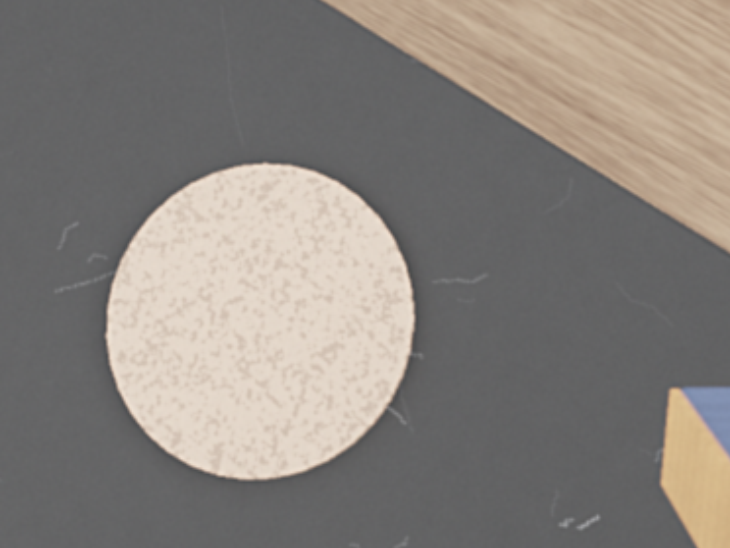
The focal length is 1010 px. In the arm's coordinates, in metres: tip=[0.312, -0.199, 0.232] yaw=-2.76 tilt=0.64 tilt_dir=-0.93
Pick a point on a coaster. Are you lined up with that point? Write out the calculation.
Coaster: pixel (260, 321)
Where the gripper would land if lowered straight down: (391, 478)
Gap right in the picture ≈ -0.036 m
Gap up in the picture ≈ 0.045 m
Picture right, in the arm's axes = (cos(yaw), sin(yaw)) = (cos(-2.76), sin(-2.76)) = (-0.928, -0.372)
Picture up, in the arm's axes = (-sin(yaw), cos(yaw)) = (0.372, -0.928)
Move = gap right × picture right + gap up × picture up = -0.036 × (-0.928, -0.372) + 0.045 × (0.372, -0.928) = (0.050, -0.028) m
New position = tip + move = (0.312, -0.199) + (0.050, -0.028) = (0.362, -0.227) m
Distance to move = √(0.050² + (-0.028)²) = 0.057 m
Lined up (within 0.02 m)? 0.057 ≥ 0.02, so no
